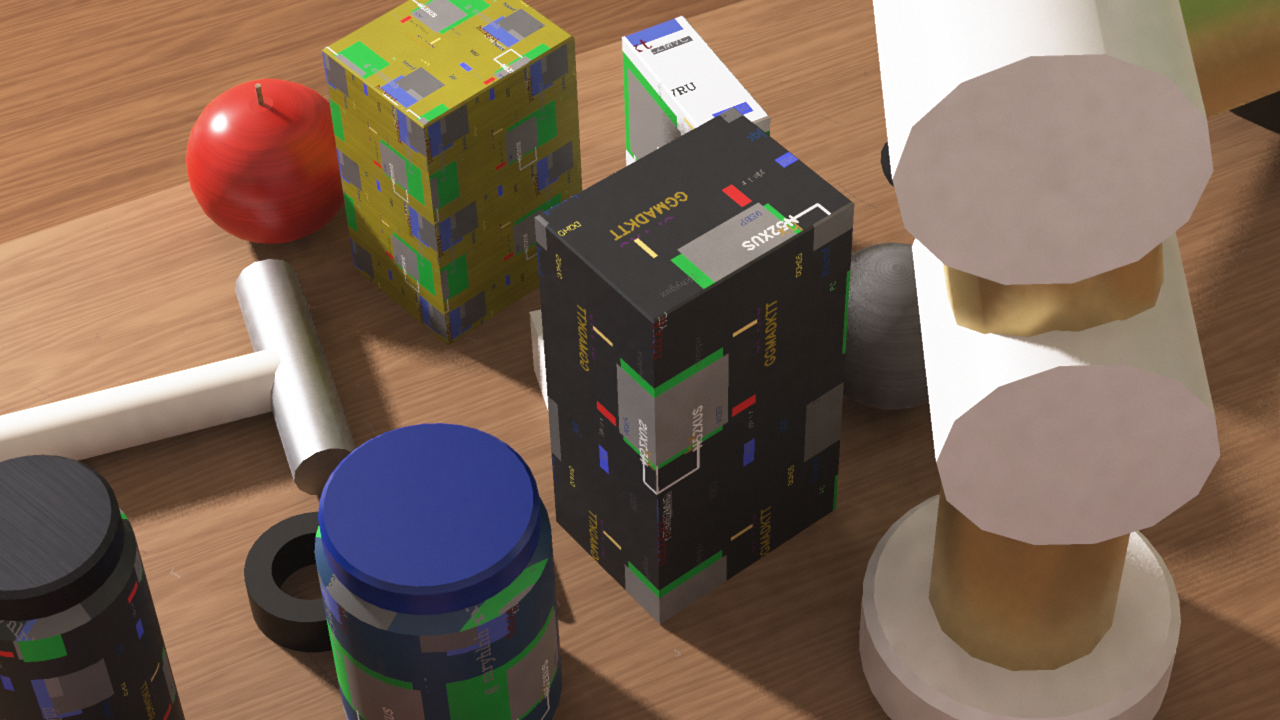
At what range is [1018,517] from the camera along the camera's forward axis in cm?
78.9

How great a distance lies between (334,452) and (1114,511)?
323 mm

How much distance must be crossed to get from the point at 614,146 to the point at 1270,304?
29.5 cm

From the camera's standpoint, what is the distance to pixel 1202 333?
1.03 m

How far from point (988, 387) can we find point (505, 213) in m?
0.32

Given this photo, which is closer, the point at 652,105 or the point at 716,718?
the point at 716,718

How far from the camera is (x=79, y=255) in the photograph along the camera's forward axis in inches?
42.32

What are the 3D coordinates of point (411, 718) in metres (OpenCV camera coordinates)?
(-0.079, 0.124, 0.858)

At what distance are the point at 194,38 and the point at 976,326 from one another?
1.71m

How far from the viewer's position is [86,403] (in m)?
0.98

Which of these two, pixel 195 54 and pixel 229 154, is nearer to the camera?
pixel 229 154

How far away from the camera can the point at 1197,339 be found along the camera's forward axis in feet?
2.54

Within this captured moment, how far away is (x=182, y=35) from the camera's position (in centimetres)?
236.9

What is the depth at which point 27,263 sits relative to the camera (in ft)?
3.52

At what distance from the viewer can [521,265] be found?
1038mm

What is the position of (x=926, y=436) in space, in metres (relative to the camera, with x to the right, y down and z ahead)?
(0.115, 0.031, 0.995)

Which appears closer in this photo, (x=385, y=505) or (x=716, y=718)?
(x=385, y=505)

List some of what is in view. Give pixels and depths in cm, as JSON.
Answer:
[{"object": "jar", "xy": [439, 579], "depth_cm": 81.2}, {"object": "hammer", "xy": [213, 393], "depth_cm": 98.8}]
